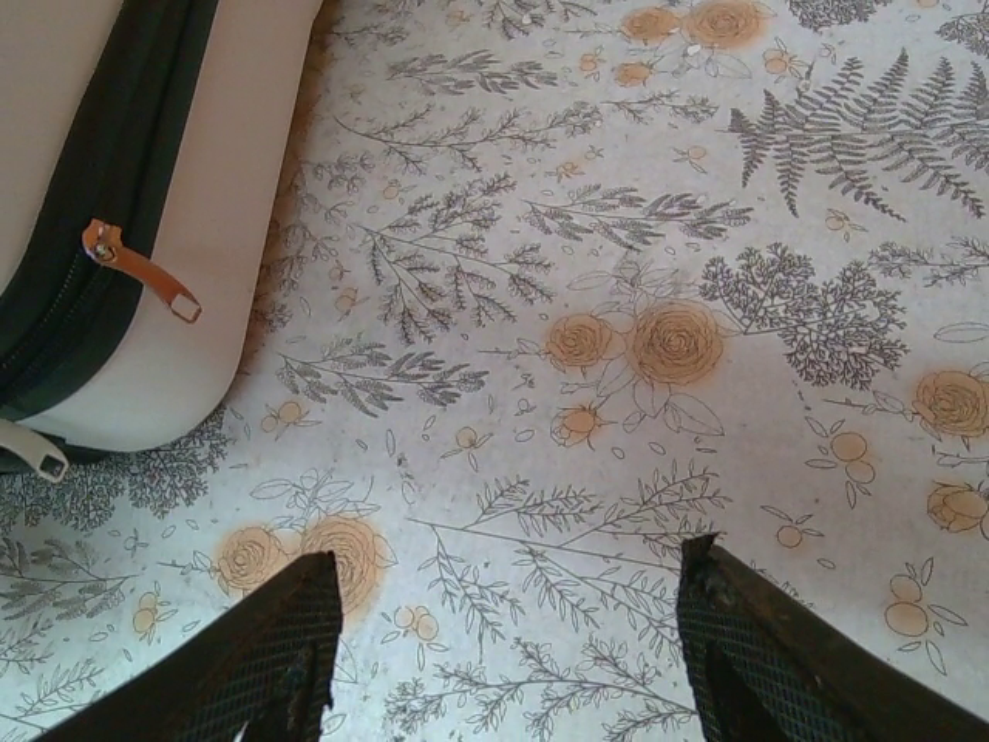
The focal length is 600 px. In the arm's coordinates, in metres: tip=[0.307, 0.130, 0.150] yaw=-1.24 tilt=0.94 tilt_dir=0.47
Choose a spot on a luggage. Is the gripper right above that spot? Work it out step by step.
Luggage: at (232, 186)
Where the gripper would land: (583, 629)
Gap right in the image ≈ -0.143 m
Gap up in the image ≈ 0.189 m
Image right, in the arm's axes = (cos(yaw), sin(yaw)) = (cos(-1.24), sin(-1.24)) = (0.325, -0.946)
Image up, in the arm's axes = (-sin(yaw), cos(yaw)) = (0.946, 0.325)
Move = gap right * image right + gap up * image up = -0.143 * (0.325, -0.946) + 0.189 * (0.946, 0.325) = (0.132, 0.197) m
New position = tip + move = (0.307, 0.130) + (0.132, 0.197) = (0.439, 0.327) m
Distance to move = sqrt(0.132^2 + 0.197^2) = 0.237 m
Lined up (within 0.02 m)? 0.237 >= 0.02, so no
